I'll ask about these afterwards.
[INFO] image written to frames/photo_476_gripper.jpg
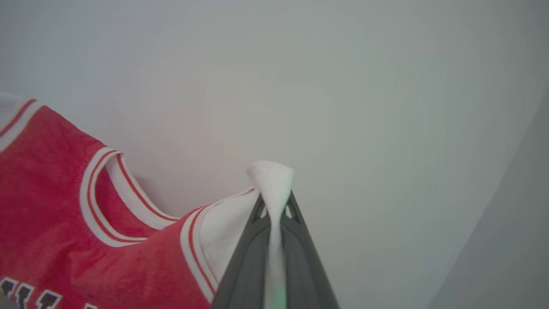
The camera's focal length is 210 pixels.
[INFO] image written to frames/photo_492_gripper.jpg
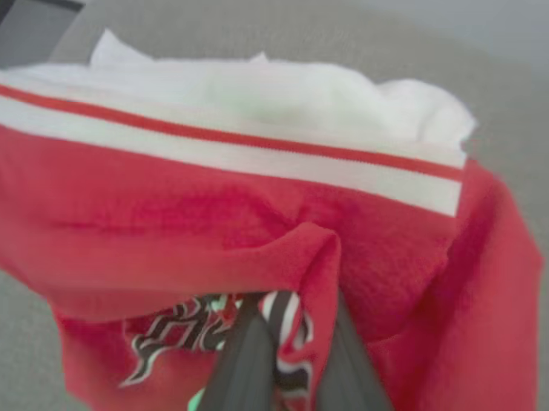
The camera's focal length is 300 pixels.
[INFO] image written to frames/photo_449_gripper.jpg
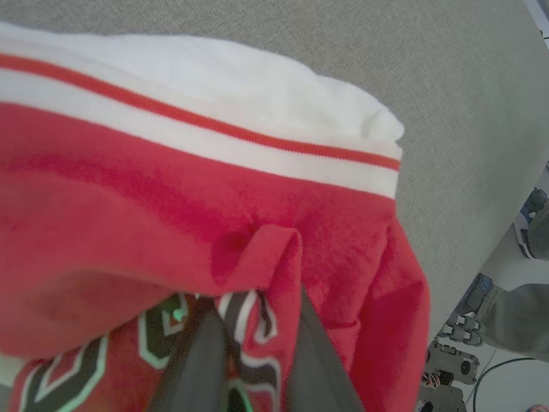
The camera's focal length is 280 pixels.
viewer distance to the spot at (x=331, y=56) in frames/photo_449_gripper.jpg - 17.2 centimeters
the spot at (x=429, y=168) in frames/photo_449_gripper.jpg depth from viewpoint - 20.4 centimeters
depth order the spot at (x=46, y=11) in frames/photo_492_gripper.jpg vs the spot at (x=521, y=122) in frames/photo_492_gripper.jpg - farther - The spot at (x=46, y=11) in frames/photo_492_gripper.jpg
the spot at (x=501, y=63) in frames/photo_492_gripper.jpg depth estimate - 18.2 centimeters
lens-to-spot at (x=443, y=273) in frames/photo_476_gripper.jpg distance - 22.3 centimeters
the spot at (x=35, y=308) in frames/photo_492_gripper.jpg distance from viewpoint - 17.5 centimeters
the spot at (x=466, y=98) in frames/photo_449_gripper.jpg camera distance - 23.0 centimeters
